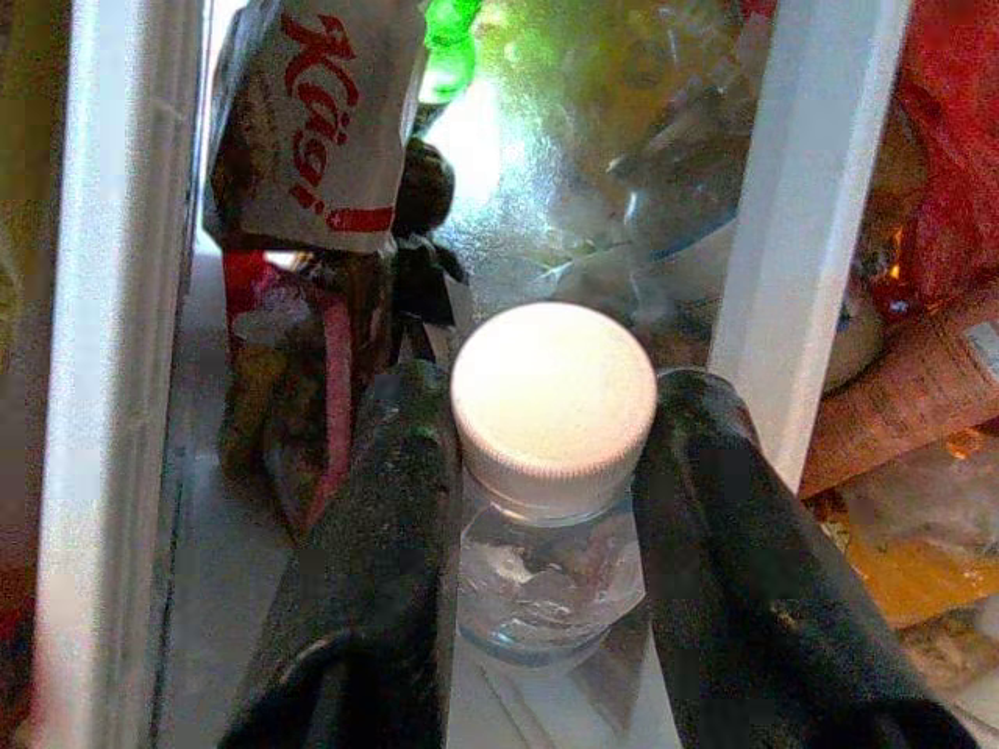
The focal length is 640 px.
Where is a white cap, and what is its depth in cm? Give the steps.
Pixel: (553, 383)
Opposite edges: (553, 303), (553, 523)
Size in pixels = 523 - 303 = 220 px
Actual size: about 3.1 cm
Distance from the camera = focal length * actual size / size in pixels = 640 * 3.1 / 220 = 9.0 cm
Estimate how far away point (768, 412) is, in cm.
17.4
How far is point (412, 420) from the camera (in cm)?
8.0
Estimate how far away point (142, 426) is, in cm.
11.5
